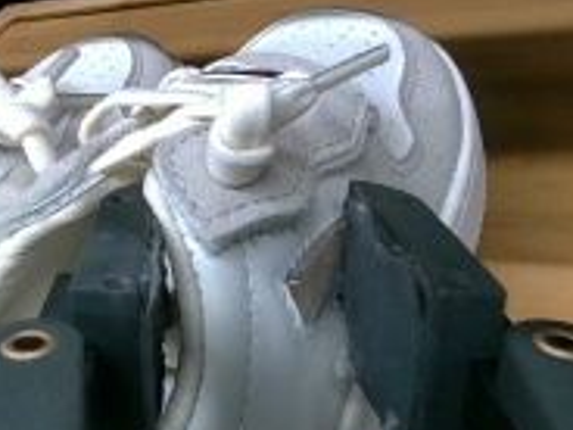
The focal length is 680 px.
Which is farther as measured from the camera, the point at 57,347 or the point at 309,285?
the point at 309,285

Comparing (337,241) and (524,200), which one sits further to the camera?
(524,200)

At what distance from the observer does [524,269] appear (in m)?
0.171

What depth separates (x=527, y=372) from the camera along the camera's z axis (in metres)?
0.069

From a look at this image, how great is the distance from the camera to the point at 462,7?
0.286 m

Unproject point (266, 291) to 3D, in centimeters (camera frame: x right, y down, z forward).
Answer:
(-0.3, 1.0, 9.2)

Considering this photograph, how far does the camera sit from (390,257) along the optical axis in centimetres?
8.3

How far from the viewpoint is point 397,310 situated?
0.268 feet

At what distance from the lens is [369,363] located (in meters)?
0.090

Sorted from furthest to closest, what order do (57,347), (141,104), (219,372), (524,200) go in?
(524,200) → (141,104) → (219,372) → (57,347)

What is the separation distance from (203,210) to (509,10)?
222mm

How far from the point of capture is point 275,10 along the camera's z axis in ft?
1.075

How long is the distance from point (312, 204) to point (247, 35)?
0.232 metres

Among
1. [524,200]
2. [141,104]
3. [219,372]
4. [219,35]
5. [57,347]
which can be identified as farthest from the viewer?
[219,35]

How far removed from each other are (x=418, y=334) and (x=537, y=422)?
1.5cm

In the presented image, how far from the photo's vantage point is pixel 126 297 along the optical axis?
0.069 metres

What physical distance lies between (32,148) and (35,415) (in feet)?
0.240

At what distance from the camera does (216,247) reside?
88 millimetres

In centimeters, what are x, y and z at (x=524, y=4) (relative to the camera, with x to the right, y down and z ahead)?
(9.1, -8.2, 27.5)

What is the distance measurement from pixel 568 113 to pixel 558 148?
1.8 cm

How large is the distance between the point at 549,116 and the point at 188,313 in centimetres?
16.8

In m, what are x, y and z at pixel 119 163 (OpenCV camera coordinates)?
(-0.026, -0.008, 0.101)

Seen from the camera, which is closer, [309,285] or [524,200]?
[309,285]
